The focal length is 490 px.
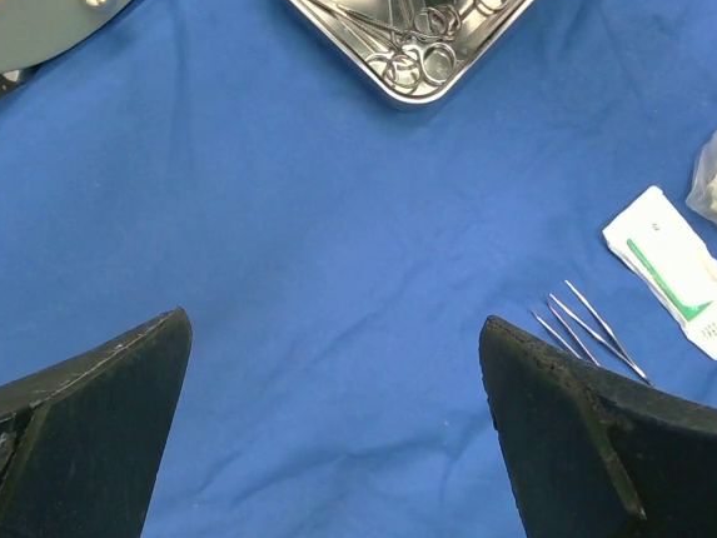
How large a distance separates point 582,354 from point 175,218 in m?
0.318

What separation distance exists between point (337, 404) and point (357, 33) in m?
0.277

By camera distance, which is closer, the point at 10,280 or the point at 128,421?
the point at 128,421

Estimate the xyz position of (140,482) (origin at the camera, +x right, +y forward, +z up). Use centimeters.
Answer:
(-5.1, 11.3, -5.0)

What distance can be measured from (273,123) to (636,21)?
0.287 m

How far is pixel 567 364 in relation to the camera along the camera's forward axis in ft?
0.337

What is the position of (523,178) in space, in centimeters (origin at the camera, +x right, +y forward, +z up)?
(12.3, 37.0, 6.8)

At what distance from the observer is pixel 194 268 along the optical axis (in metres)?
0.354

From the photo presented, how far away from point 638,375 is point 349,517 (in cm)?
24.0

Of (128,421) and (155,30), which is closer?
(128,421)

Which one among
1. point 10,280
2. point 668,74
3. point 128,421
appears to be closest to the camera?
point 128,421

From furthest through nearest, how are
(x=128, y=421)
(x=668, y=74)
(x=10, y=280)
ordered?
(x=668, y=74) → (x=10, y=280) → (x=128, y=421)

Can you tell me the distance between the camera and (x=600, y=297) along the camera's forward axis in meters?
0.373

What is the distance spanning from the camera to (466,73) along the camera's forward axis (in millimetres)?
329

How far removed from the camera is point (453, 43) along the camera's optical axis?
37.1 cm

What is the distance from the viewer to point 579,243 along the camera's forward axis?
14.64 inches

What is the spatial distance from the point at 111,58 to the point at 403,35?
0.712ft

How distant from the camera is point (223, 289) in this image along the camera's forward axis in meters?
0.355

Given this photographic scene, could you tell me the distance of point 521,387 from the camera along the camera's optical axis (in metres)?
0.117

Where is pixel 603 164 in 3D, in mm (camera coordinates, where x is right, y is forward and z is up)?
(184, 373, 79)

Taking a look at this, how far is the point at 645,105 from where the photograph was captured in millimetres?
376

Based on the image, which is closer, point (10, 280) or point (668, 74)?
point (10, 280)

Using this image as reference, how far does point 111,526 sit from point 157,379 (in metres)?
0.034
